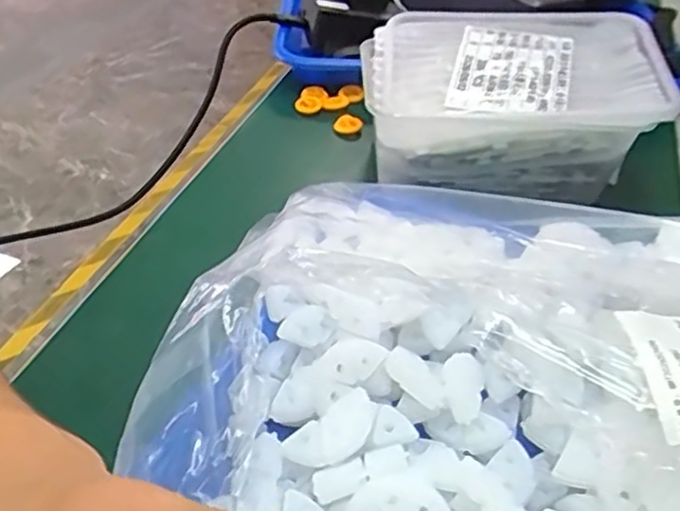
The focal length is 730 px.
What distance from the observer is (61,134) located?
1710 millimetres

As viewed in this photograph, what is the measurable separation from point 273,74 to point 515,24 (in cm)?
149.6

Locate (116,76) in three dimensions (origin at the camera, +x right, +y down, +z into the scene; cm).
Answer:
(-61.1, -48.8, 197.5)

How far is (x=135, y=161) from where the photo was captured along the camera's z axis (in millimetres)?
1658

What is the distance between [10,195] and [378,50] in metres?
1.240

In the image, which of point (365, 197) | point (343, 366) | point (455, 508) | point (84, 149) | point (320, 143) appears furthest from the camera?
point (84, 149)

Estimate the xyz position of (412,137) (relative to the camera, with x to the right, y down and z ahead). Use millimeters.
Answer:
(42, -67, 421)

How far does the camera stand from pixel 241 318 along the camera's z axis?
0.820 ft

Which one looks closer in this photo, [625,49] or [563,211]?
[563,211]

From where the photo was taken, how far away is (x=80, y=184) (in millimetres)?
1568

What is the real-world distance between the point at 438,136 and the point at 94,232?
46.37 inches

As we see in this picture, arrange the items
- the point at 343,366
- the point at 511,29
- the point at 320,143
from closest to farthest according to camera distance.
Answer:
1. the point at 343,366
2. the point at 511,29
3. the point at 320,143

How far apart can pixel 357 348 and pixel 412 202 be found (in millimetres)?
108

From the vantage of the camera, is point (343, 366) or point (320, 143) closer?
point (343, 366)

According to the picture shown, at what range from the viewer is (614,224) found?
32.9cm

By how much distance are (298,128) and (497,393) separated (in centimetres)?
27.9

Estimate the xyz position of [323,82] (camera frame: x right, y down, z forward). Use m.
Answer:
(-0.013, -0.131, 0.553)

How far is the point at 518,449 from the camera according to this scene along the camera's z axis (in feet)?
0.947

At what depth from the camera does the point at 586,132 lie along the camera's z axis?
414 millimetres

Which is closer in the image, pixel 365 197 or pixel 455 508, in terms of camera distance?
pixel 455 508

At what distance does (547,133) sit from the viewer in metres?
0.414

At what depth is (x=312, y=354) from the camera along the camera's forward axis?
0.318m

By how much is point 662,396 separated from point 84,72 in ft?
6.760
